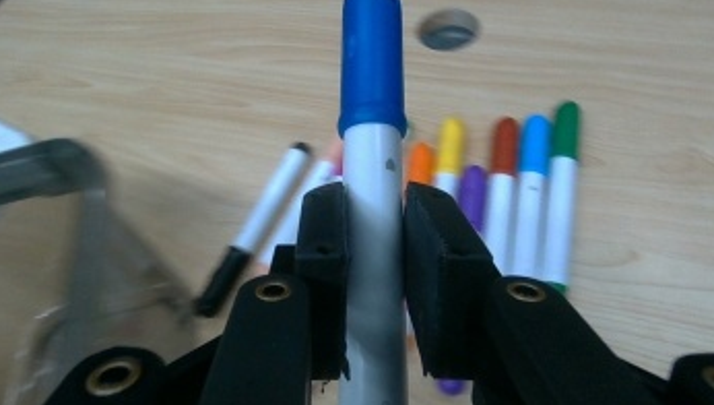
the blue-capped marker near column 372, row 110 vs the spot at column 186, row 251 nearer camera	the blue-capped marker near column 372, row 110
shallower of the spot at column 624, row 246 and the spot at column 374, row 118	the spot at column 374, row 118
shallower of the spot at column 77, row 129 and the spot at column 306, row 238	the spot at column 306, row 238
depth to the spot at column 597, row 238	26 cm
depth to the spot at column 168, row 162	35 cm
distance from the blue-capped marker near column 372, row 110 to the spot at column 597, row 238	21 cm
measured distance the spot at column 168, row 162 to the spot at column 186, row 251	8 cm
